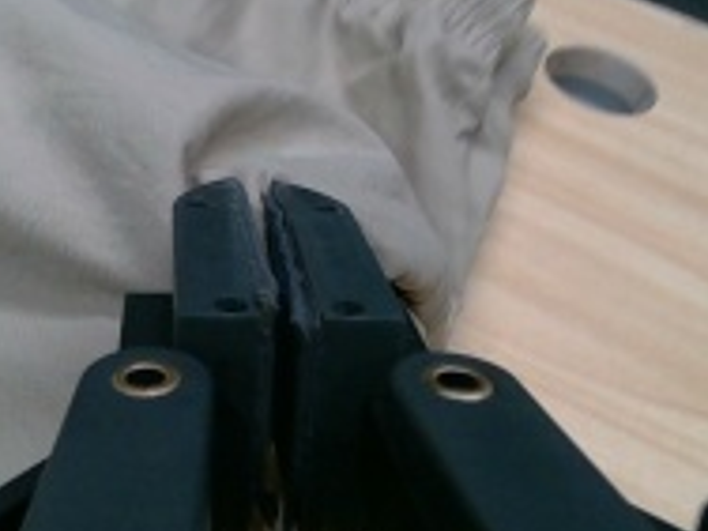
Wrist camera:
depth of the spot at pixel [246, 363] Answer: 7.9 centimetres
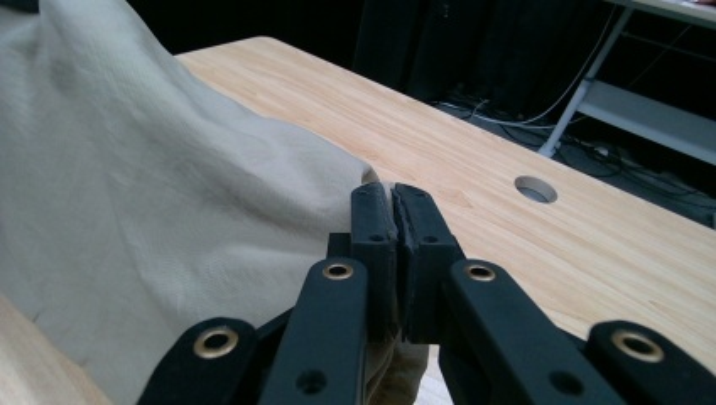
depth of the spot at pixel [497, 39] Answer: 187.4 centimetres
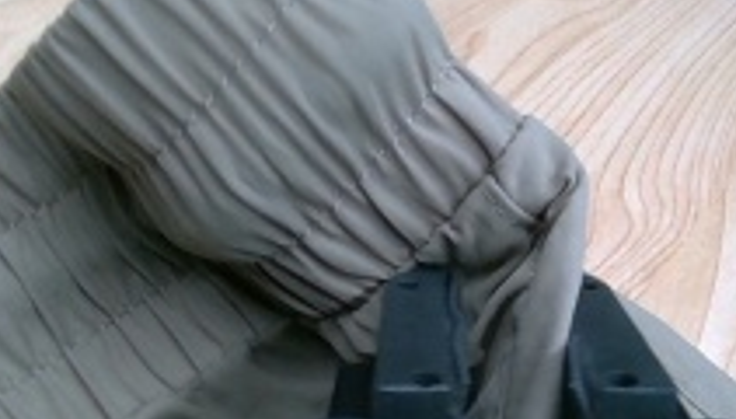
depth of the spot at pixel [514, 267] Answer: 10.8 centimetres
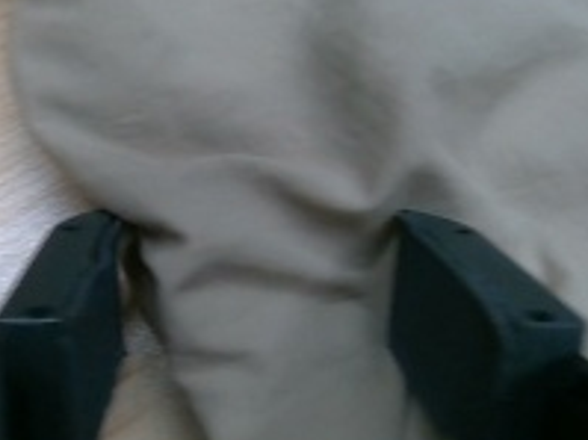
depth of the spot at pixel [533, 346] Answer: 7.1 centimetres
